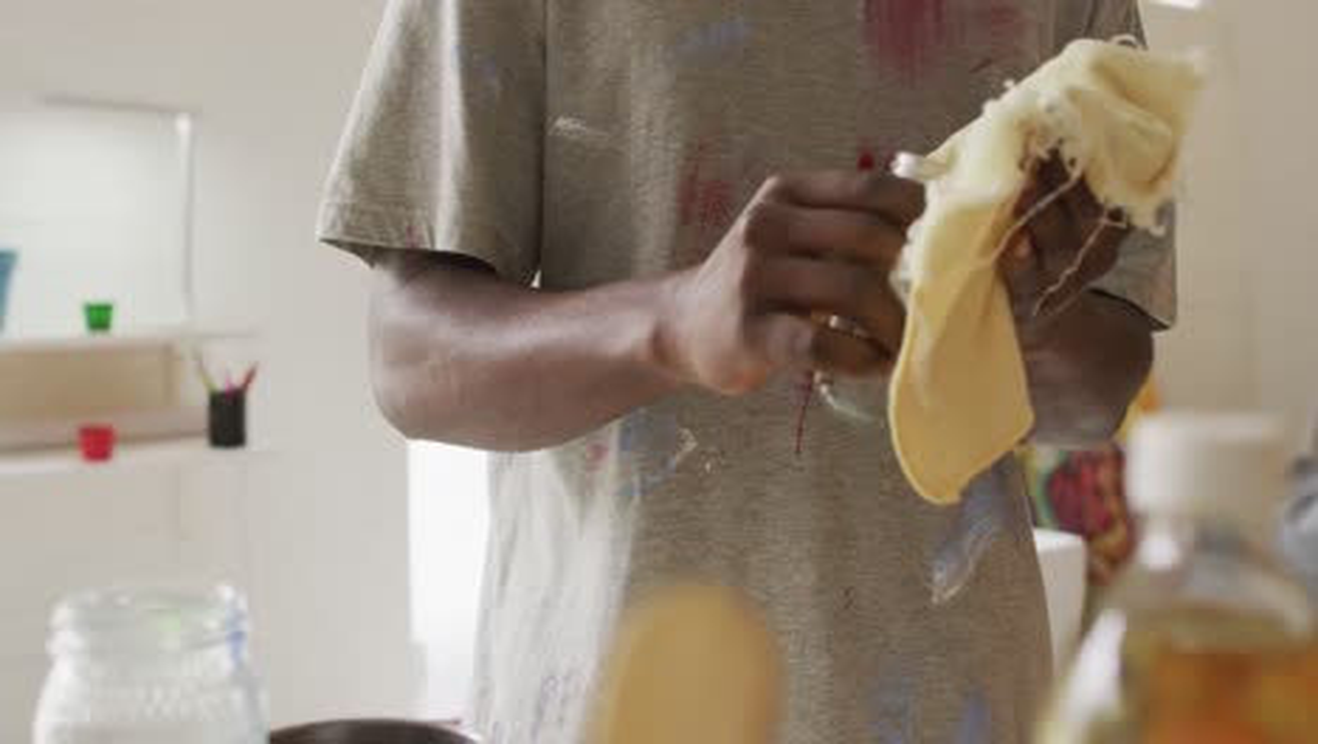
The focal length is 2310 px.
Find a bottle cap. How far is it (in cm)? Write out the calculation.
Location: (1209, 466)
Opposite edges: (1127, 463), (1285, 469)
Size in pixels = sqrt((1285 - 1127)^2 + (469 - 463)^2) = 158 px
Real size ≈ 3.8 cm
Depth = focal length * real size / size in pixels = 2310 * 3.8 / 158 = 55.6 cm
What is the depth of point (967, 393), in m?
0.685
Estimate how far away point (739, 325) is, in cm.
72.1
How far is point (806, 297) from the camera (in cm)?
71.3
